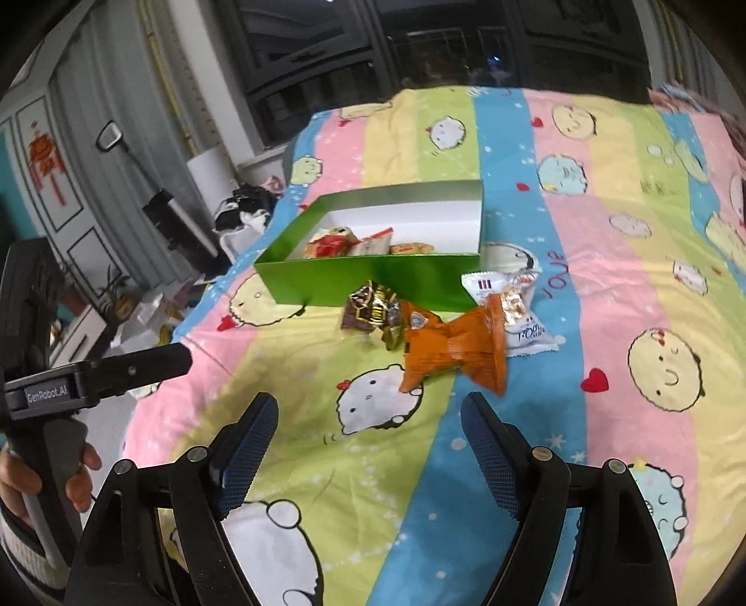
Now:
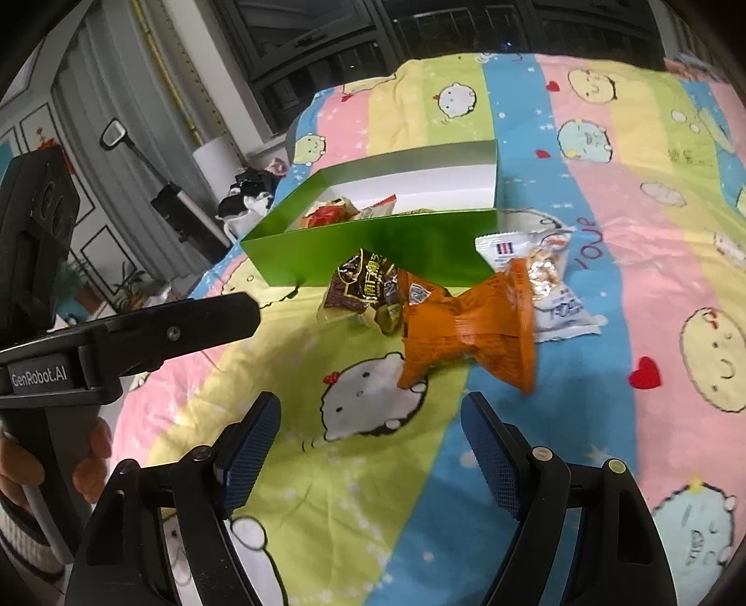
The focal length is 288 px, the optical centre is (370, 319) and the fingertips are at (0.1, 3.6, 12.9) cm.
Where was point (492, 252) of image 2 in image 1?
[474, 287]
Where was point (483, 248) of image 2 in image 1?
[468, 283]
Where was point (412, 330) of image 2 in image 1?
[413, 348]
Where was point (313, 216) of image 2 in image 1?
[319, 243]
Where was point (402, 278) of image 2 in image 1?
[404, 306]
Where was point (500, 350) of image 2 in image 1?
[480, 363]
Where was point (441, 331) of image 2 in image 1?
[437, 349]
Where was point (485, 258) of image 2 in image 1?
[469, 291]
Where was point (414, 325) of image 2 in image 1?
[415, 344]
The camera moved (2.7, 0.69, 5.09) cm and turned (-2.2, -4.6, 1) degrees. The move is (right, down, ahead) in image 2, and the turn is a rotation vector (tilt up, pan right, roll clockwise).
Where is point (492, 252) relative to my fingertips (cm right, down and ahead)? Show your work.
Same point in image 1: (474, 287)
Lens distortion: too large to triangulate
Estimated depth ~ 17.9 cm
Right of the camera ~ 8.2 cm
Down from the camera ~ -4.5 cm
From the fingertips = (right, down, depth) - fingertips = (8.2, -4.5, 17.9) - (0.1, 3.6, 12.9) = (8.1, -8.1, 5.0) cm
Between the fingers? no
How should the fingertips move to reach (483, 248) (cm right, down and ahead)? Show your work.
Same point in image 1: (468, 283)
Lens distortion: too large to triangulate
Estimated depth ~ 18.4 cm
Right of the camera ~ 7.8 cm
Down from the camera ~ -4.9 cm
From the fingertips = (right, down, depth) - fingertips = (7.8, -4.9, 18.4) - (0.1, 3.6, 12.9) = (7.7, -8.5, 5.5) cm
Between the fingers? no
